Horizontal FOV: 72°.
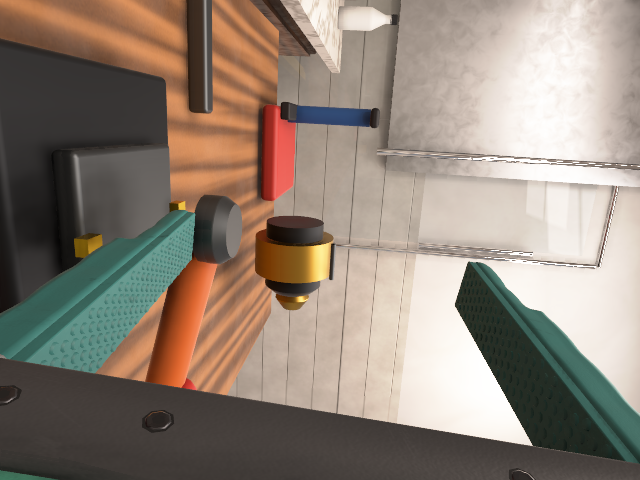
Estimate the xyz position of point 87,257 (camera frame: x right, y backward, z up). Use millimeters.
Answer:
(-74, -140, -6)

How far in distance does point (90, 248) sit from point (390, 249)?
211.5cm

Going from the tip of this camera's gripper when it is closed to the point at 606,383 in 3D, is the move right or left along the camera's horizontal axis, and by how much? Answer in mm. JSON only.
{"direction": "right", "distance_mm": 76}

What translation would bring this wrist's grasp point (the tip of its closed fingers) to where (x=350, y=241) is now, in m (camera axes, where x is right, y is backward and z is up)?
(0.156, -2.077, 0.002)

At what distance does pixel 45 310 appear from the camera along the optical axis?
108 mm

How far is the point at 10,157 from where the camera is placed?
162mm

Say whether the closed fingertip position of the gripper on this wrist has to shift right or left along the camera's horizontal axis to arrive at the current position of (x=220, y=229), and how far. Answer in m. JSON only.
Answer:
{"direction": "left", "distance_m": 0.052}

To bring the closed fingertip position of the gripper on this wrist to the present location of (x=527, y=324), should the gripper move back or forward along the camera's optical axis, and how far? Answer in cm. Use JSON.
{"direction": "back", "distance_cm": 5.8}

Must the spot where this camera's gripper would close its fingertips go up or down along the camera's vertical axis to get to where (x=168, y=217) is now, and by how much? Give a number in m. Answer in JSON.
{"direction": "up", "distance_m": 0.019}

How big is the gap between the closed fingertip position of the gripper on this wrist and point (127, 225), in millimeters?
106

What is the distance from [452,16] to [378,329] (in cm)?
156.7

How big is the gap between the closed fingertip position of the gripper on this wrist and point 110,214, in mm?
106

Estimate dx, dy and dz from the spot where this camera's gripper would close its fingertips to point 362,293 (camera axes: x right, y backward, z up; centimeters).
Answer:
(22.5, -214.2, -27.9)

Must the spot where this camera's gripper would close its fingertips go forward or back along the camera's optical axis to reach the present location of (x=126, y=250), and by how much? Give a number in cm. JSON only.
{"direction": "back", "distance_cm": 6.0}

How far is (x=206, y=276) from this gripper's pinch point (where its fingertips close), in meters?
0.07

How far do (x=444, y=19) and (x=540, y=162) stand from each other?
2.517 feet

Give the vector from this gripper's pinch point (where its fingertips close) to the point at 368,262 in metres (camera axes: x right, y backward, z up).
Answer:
(0.252, -2.095, -0.109)

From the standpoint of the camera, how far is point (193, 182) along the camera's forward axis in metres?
0.41

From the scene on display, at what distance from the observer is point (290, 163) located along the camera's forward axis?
2.462ft

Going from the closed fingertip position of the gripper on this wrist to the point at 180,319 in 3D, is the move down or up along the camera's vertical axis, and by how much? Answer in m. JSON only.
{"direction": "down", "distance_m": 0.033}
